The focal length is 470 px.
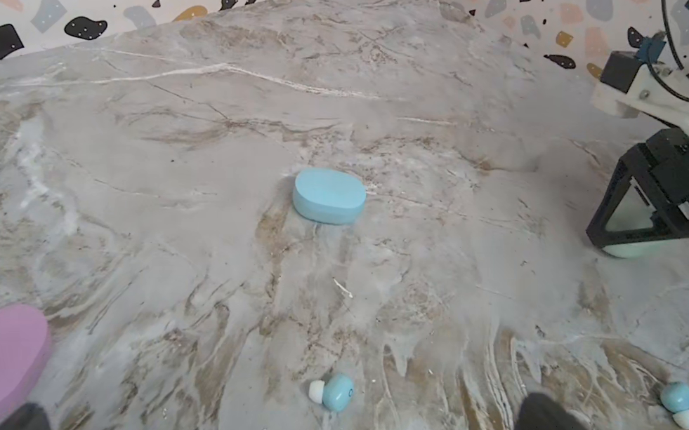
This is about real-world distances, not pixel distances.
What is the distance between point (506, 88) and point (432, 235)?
0.909 ft

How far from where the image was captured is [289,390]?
0.30m

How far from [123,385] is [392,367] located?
0.558ft

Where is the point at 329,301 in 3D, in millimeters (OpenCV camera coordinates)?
(-14, 57, 348)

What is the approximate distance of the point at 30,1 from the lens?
17.56 inches

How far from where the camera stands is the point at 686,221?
1.202 feet

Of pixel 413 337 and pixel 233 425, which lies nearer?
pixel 233 425

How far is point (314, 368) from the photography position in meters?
0.32

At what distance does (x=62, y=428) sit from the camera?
25.6 centimetres

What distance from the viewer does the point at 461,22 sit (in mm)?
706

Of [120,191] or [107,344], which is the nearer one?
[107,344]

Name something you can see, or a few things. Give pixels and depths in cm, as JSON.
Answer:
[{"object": "light blue earbud", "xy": [335, 393], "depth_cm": 29.6}]

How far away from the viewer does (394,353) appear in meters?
0.34

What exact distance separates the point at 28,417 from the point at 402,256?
1.074 ft

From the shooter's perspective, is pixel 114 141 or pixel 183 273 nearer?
pixel 183 273

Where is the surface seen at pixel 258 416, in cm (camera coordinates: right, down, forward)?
(-5.3, 11.0, 28.8)

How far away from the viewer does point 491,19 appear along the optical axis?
0.78 metres

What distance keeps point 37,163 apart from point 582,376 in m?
0.44
